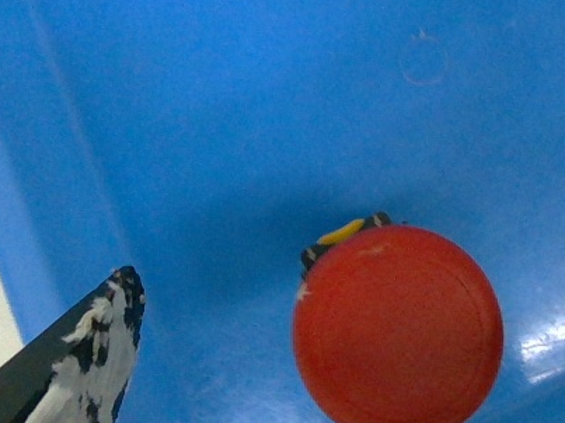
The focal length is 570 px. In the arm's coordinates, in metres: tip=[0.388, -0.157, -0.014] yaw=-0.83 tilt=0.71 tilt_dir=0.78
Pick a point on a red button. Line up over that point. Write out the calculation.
Red button: pixel (398, 335)
Going straight down, the gripper lands at: (378, 281)
Error right in the image ~ 0.003 m
Error up in the image ~ -0.009 m
Image right, in the arm's axes = (cos(yaw), sin(yaw)) = (cos(-0.83), sin(-0.83)) = (0.675, -0.738)
Image up, in the arm's axes = (-sin(yaw), cos(yaw)) = (0.738, 0.675)
Move = error right * image right + error up * image up = 0.003 * (0.675, -0.738) + (-0.009) * (0.738, 0.675) = (-0.005, -0.008) m
Goal = tip + move = (0.388, -0.157) + (-0.005, -0.008) = (0.383, -0.165) m
Distance to move = sqrt((-0.005)**2 + (-0.008)**2) = 0.009 m
Lined up before the move (within 0.02 m)? 0.009 < 0.02, so yes
